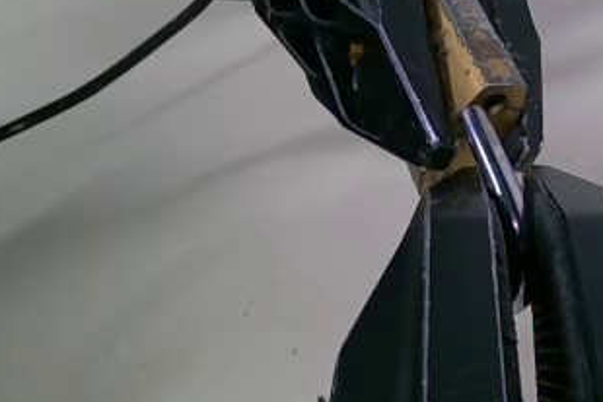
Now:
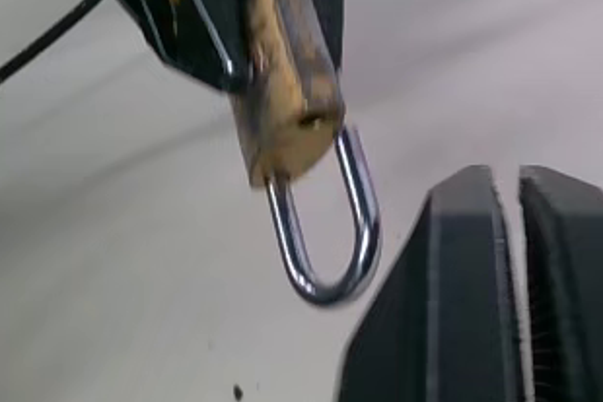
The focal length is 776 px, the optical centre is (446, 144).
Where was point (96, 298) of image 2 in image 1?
[190, 302]
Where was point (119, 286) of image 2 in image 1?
[213, 292]
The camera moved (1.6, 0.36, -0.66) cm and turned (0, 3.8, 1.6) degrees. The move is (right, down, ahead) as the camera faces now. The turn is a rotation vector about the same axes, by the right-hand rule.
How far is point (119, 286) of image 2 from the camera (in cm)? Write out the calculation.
Match in image 1: (213, 292)
Lens distortion: small
With the camera's turn undone = (213, 292) rotated by (0, -3.8, -1.6) degrees = (160, 303)
Disparity in x = 160 - 119 = 41 px
Pixels from centre = 160 - 446 = -286 px
Depth = (focal length * move right - pixels from centre * move ahead) / disparity = (776 * 1.6 - (-286) * (-0.66)) / 41 = (1241.6 - 188.76) / 41 = 1052.84 / 41 = 25.7 cm
